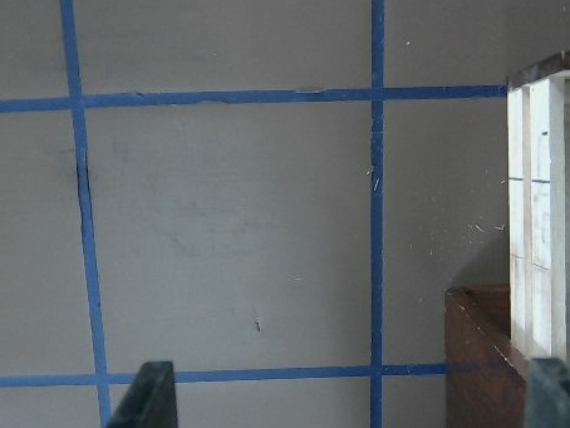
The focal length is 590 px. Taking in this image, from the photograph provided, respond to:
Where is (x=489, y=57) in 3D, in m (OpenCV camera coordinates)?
(0.162, -0.124, 0.461)

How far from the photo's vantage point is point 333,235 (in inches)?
19.20

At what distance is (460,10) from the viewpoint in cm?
45.5

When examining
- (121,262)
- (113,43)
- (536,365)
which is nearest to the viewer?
(536,365)

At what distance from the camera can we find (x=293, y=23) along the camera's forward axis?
45.9 centimetres

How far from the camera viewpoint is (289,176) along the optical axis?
48.0cm

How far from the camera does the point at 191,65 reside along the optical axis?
0.466 metres

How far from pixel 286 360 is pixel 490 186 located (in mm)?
227

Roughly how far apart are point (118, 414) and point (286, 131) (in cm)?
37.3

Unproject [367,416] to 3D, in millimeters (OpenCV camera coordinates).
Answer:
(73, 179, 515)

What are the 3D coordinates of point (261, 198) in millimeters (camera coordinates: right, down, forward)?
(-19, -12, 483)

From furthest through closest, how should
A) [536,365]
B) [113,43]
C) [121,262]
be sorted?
[121,262], [113,43], [536,365]

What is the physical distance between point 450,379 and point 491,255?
11.1 cm

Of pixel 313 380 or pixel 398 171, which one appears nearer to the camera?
pixel 398 171

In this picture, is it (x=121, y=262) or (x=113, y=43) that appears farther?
(x=121, y=262)

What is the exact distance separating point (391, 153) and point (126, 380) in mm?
299

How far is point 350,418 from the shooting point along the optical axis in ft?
1.692

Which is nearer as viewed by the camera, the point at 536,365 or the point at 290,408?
the point at 536,365

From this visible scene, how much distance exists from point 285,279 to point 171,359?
0.126 metres

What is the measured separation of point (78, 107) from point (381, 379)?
0.340 meters

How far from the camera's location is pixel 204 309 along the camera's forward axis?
0.501 m

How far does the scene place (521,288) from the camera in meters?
0.357

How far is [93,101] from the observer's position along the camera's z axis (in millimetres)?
472
